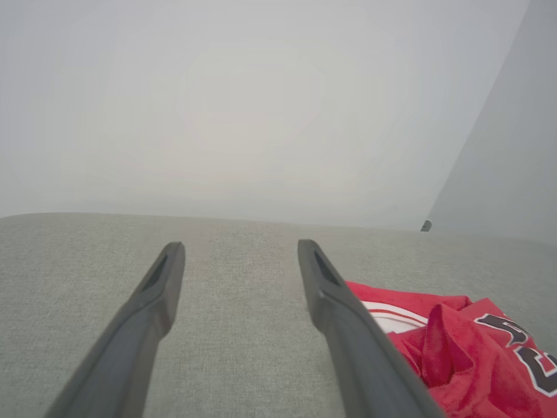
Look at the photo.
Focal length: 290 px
Operator: Which has the lower depth value, the point at (451, 179) or the point at (104, 36)?
Robot: The point at (104, 36).
Operator: Taking depth into account, what's the distance between the point at (147, 200) and the point at (104, 36)?
Robot: 322 millimetres.
Operator: Checking: how far is the point at (253, 143) from my camera right now?
Robot: 593 millimetres.
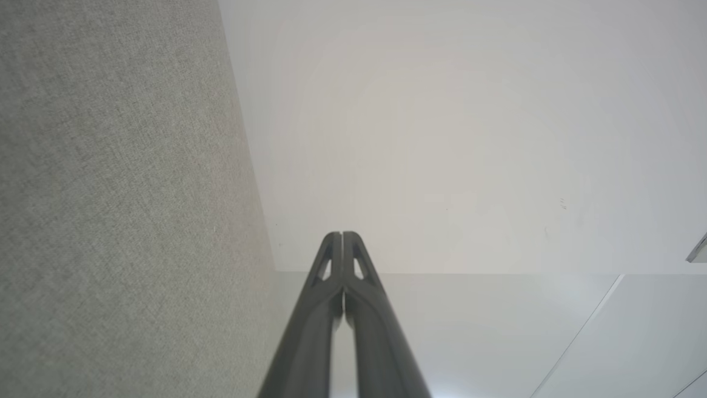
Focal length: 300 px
Operator: Which has the lower depth value, the point at (89, 253) or the point at (25, 150)?
Robot: The point at (25, 150).
Operator: Taking depth into account, what's the distance between the point at (183, 170) and the point at (54, 165)?
Robot: 102 millimetres.
Operator: Checking: how far is the point at (116, 321) from my camera right now?
Robot: 164 millimetres.
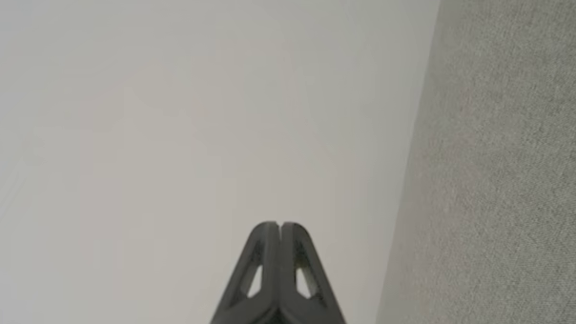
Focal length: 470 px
Operator: Which has the lower depth value, the point at (482, 253) or the point at (565, 18)?
Robot: The point at (565, 18).
Operator: Taking depth into account, what's the distance between the point at (496, 141) and the point at (503, 263)?
Robot: 63 millimetres.
Operator: Checking: how far is the point at (539, 43) from my camera right now?
Robot: 212 millimetres.
